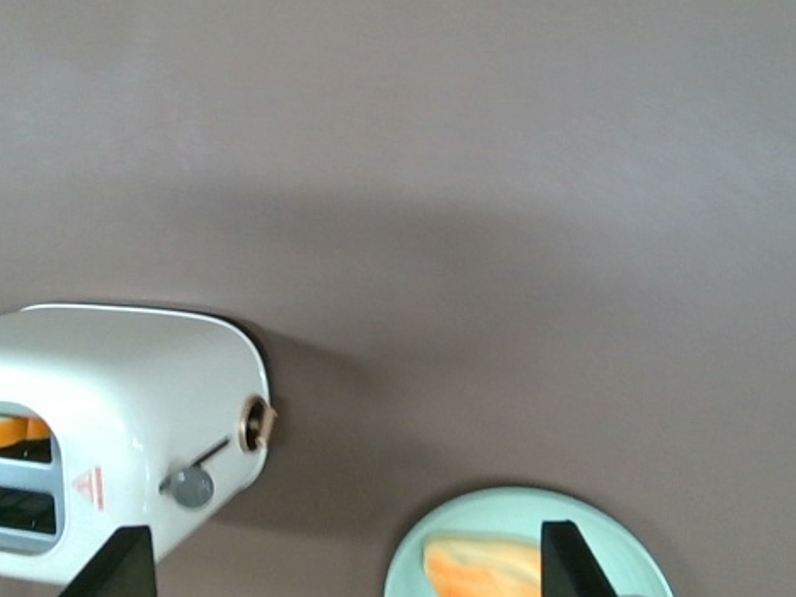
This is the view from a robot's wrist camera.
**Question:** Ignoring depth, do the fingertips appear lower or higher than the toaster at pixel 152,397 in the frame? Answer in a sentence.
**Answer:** The fingertips are lower in the frame.

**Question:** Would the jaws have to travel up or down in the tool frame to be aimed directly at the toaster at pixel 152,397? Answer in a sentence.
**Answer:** To aim directly at the toaster at pixel 152,397, the end effector must shift, in its own frame, down.

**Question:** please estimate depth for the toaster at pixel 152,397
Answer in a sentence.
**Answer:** Looking through the camera, the toaster at pixel 152,397 is about 14.2 inches away.

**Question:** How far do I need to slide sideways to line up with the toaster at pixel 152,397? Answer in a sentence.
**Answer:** Taken left-right from the claw, the toaster at pixel 152,397 is located 5.0 inches left.

